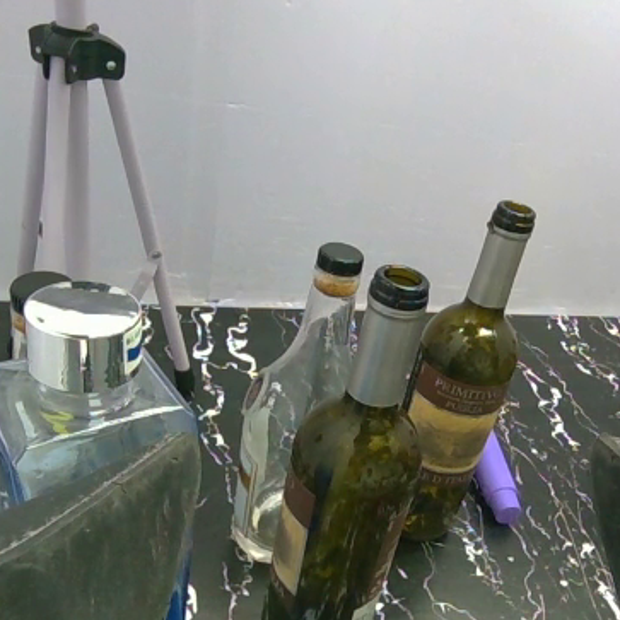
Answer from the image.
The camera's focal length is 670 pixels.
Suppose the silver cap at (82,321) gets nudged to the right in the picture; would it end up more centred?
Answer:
yes
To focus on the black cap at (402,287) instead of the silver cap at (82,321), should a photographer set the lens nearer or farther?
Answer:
farther
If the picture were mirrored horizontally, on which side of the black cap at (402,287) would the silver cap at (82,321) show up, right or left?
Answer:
right
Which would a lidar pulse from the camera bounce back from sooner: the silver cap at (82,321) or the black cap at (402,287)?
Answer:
the silver cap
